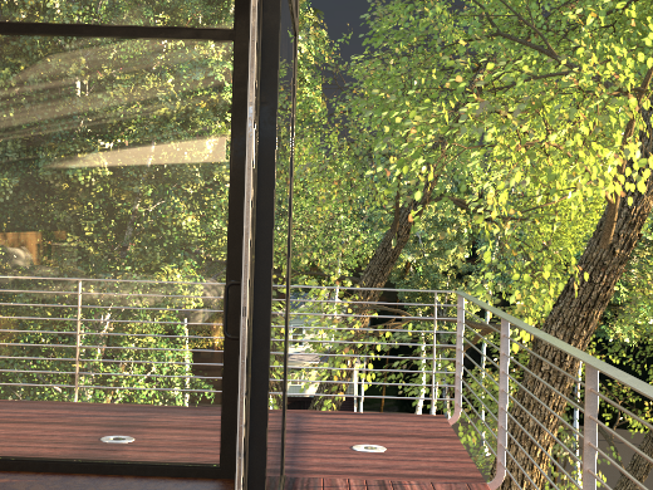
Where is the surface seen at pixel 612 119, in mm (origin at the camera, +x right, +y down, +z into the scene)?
(1547, -678, 6026)

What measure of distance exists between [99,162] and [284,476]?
1650 mm

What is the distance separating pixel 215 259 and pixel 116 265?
1.48ft

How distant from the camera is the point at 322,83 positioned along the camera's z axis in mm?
16883

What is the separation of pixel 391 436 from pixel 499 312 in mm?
1186

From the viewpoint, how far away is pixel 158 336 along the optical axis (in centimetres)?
502

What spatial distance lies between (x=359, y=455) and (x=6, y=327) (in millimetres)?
1848

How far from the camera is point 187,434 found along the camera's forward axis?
5.03m

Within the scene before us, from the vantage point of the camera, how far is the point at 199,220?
501 cm

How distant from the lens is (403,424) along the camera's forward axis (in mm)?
6531

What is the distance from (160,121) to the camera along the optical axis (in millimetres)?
5006

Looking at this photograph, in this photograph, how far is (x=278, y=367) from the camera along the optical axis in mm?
4066

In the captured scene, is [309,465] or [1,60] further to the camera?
[309,465]

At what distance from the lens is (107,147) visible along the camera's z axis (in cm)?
501

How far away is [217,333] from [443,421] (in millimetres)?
2125

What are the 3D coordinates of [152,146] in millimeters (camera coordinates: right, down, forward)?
(-789, -448, 5008)

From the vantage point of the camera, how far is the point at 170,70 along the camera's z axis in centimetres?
500

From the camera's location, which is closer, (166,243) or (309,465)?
(166,243)

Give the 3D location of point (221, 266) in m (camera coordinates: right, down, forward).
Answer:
(-0.48, 0.10, 5.02)

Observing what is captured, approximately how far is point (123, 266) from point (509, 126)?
2578 mm
